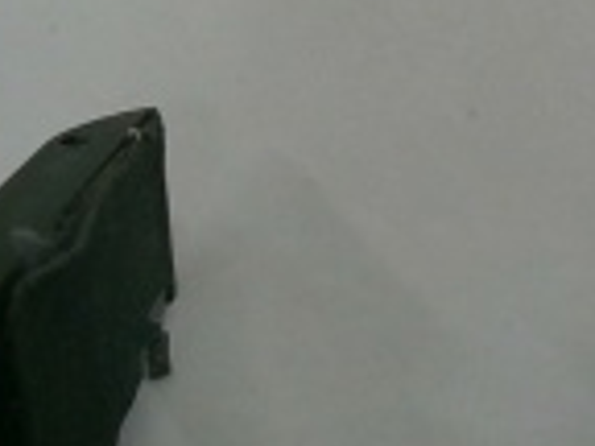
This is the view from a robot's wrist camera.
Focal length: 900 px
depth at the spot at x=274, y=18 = 123 millimeters
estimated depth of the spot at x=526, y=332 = 103 millimeters
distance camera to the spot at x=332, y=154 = 114 millimeters
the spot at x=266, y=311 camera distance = 108 millimeters
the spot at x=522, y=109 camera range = 114 millimeters
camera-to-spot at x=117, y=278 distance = 82 millimeters
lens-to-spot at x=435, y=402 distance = 102 millimeters
